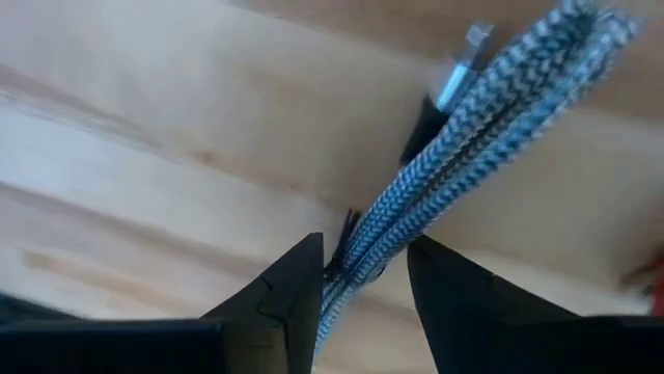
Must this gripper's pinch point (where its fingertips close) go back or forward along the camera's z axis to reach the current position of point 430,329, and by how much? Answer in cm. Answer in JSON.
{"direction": "back", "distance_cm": 2.1}

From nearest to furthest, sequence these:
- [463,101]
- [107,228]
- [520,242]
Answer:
1. [463,101]
2. [520,242]
3. [107,228]

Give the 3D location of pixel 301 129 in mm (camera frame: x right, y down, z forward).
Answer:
(-10, -15, 90)

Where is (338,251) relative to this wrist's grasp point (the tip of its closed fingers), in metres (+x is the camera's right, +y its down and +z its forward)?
(-0.011, 0.003, 0.003)

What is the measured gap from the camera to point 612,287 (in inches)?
3.95

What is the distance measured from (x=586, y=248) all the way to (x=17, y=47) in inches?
6.70

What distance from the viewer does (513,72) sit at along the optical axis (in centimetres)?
6.8

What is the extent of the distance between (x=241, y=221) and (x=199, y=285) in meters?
0.050

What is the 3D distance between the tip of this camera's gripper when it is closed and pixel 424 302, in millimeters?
26

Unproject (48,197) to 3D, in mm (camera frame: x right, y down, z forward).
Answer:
(-115, 4, 132)

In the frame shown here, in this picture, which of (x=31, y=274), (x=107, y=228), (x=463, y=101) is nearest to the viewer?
(x=463, y=101)

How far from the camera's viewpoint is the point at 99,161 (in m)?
0.113

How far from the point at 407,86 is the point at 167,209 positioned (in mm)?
94

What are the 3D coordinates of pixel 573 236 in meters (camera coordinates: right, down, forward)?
(0.065, 0.014, 0.093)

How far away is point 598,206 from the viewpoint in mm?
86

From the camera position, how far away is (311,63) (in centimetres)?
7.9

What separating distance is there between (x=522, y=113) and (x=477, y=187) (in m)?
0.023

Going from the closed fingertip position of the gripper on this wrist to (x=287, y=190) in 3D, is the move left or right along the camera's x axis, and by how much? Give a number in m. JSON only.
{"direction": "left", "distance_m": 0.026}

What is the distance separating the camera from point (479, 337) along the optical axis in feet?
0.208

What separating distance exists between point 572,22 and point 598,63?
0.010 meters

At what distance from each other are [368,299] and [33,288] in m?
0.188

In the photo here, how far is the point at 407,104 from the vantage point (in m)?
0.080

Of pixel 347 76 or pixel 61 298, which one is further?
pixel 61 298

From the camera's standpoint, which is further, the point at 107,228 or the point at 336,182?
the point at 107,228

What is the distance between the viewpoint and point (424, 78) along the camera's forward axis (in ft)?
0.250

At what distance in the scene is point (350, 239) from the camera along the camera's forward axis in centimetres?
10.7

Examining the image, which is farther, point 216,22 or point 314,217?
point 314,217
